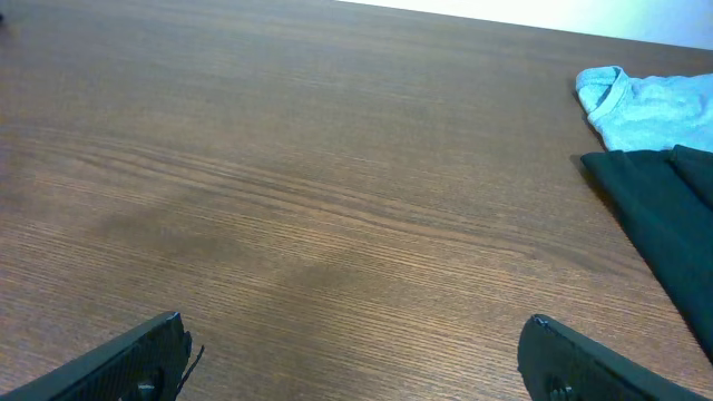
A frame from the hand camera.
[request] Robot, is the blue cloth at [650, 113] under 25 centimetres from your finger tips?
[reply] No.
